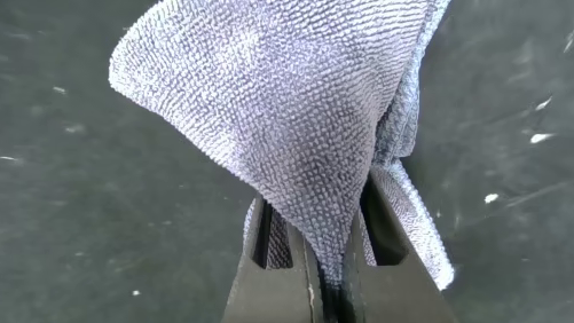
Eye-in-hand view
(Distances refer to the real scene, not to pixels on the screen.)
(1) How far off is point (x=519, y=238) from point (x=316, y=239)? A rough figure will do.
Solution: about 22cm
(2) How far off is point (x=131, y=166) from point (x=79, y=181)? A rough figure will do.
Solution: about 3cm
(3) How far off is point (x=23, y=250) from point (x=427, y=180)? A rough figure will do.
Solution: about 23cm
(4) Please tell me the depth of point (x=109, y=283) as seen from the camera. A rough figure will do.
Solution: about 20cm
